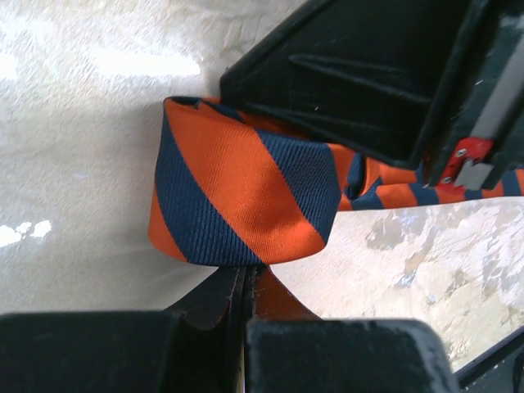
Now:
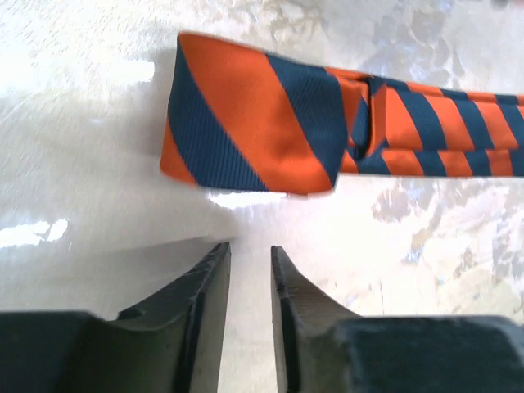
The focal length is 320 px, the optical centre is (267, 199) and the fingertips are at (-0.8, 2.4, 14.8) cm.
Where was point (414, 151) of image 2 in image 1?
[408, 183]
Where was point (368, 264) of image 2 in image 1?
[362, 291]
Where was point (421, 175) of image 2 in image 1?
[414, 205]
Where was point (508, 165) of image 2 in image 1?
[499, 187]
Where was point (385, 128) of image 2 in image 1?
[379, 169]
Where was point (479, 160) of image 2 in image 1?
[471, 185]
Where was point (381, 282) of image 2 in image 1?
[374, 307]
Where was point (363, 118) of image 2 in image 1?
[357, 162]
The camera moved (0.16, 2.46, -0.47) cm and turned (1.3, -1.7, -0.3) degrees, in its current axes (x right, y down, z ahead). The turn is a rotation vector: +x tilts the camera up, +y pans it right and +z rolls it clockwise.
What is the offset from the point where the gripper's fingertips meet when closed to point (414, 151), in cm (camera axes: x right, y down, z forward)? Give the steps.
In image 1: (408, 183)
Lens distortion: small
Without the rotation = (408, 183) rotated by (-1.3, 1.7, 0.3) degrees = (419, 191)
Disparity in y = 191 − 151 = 40 px
Pixels from centre = 191 − 199 = -8 px
Depth = (focal length × move down − pixels from centre × move ahead) / disparity = (320 × 2.46 − (-8) × (-0.47)) / 40 = (787.2 − 3.76) / 40 = 783.44 / 40 = 19.6 cm
Right of the camera = (x − centre x) × depth / focal length = (414 − 267) × 19.6 / 320 = 9.0 cm
Down from the camera = (y − centre y) × depth / focal length = (151 − 199) × 19.6 / 320 = -2.9 cm
Offset = (right, down, depth) − fingertips = (9.0, -2.9, 19.6) − (-0.8, 2.4, 14.8) = (9.8, -5.3, 4.8) cm
If I closed now, would that point be between the fingertips? no
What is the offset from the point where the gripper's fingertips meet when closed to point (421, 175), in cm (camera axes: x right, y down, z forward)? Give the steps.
In image 1: (414, 205)
Lens distortion: small
Without the rotation = (414, 205) rotated by (-1.3, 1.7, 0.3) degrees = (426, 213)
Disparity in y = 213 − 175 = 38 px
Pixels from centre = 213 − 199 = 14 px
Depth = (focal length × move down − pixels from centre × move ahead) / disparity = (320 × 2.46 − 14 × (-0.47)) / 38 = (787.2 − (-6.58)) / 38 = 793.78 / 38 = 20.9 cm
Right of the camera = (x − centre x) × depth / focal length = (421 − 267) × 20.9 / 320 = 10.1 cm
Down from the camera = (y − centre y) × depth / focal length = (175 − 199) × 20.9 / 320 = -1.6 cm
Offset = (right, down, depth) − fingertips = (10.1, -1.6, 20.9) − (-0.8, 2.4, 14.8) = (10.9, -4.0, 6.1) cm
If I closed now, would that point be between the fingertips? no
